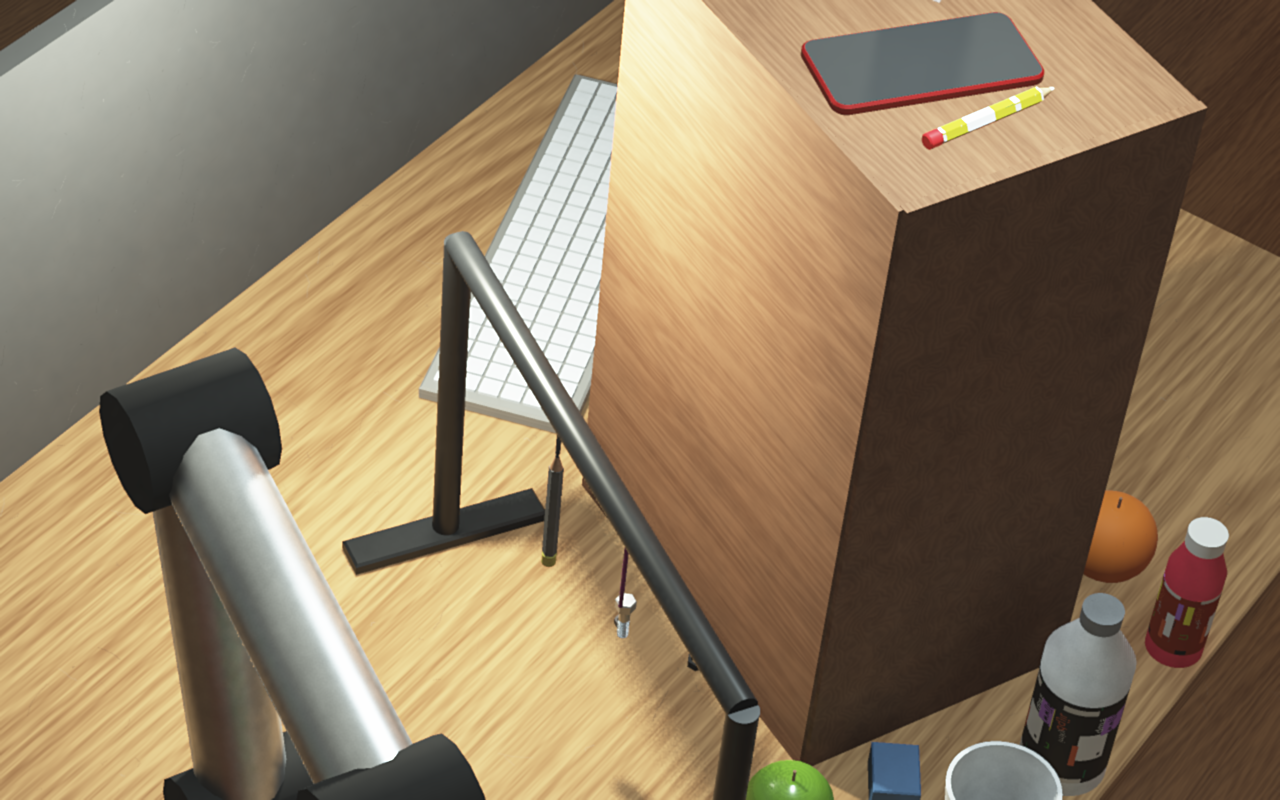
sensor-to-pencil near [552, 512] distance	2.12 metres
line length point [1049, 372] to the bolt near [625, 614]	0.33 metres
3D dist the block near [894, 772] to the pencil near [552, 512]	0.33 metres
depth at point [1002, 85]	1.95 metres
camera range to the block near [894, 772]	2.22 metres
